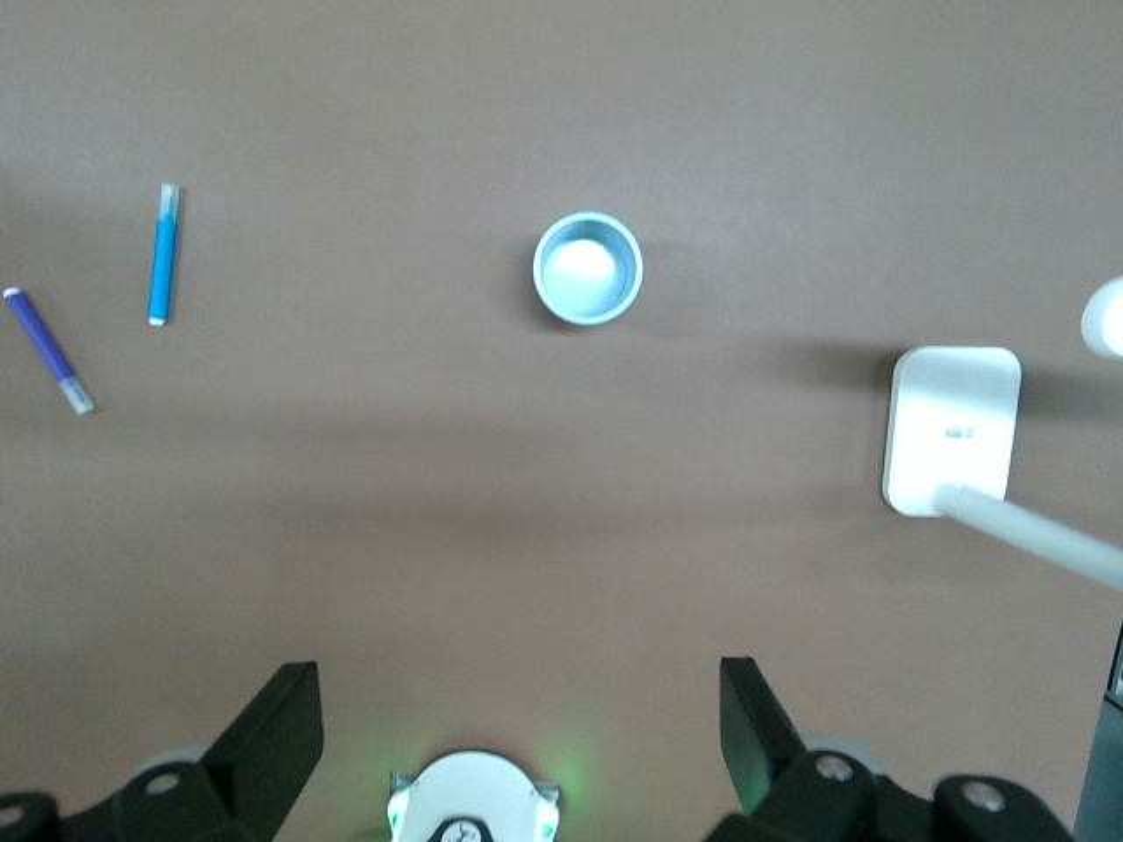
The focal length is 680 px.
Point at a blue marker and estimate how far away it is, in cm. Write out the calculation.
Location: (169, 193)
Edge pixels: (158, 325), (169, 185)
Span in pixels = √((169 - 158)² + (325 - 185)²) = 140 px
Real span ≈ 13.2 cm
Distance = focal length · real span / span in pixels = 680 · 13.2 / 140 = 64.1 cm
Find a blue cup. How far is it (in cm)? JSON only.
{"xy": [586, 255], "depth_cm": 63.3}
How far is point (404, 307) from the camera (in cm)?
65.5
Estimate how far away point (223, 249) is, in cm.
64.7
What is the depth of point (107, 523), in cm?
69.4
